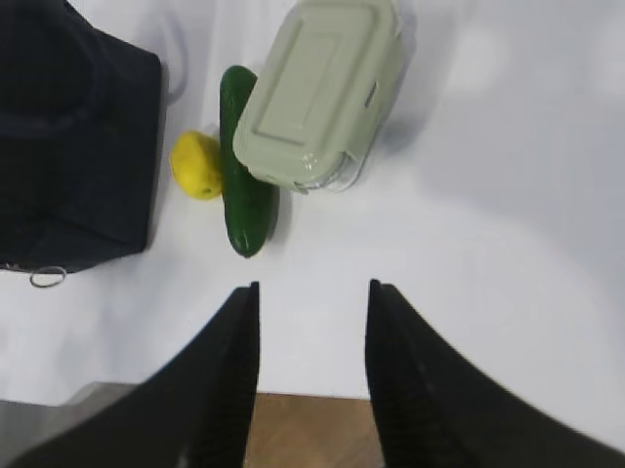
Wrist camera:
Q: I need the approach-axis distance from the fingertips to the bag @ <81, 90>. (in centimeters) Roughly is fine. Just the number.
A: 33
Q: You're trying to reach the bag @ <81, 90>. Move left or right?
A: left
